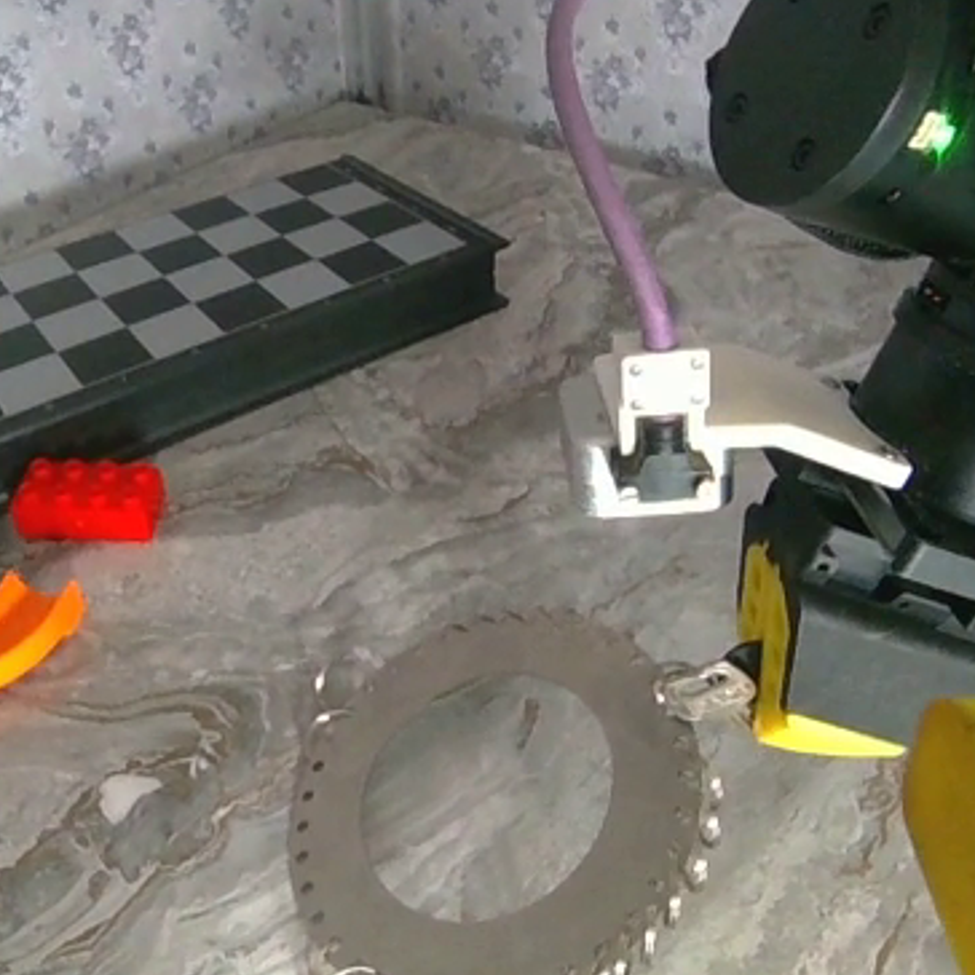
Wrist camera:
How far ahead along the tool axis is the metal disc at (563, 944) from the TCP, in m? 0.128 m.
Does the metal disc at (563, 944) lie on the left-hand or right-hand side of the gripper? Right.
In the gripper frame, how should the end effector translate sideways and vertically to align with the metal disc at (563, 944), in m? Right by 0.055 m / down by 0.202 m.
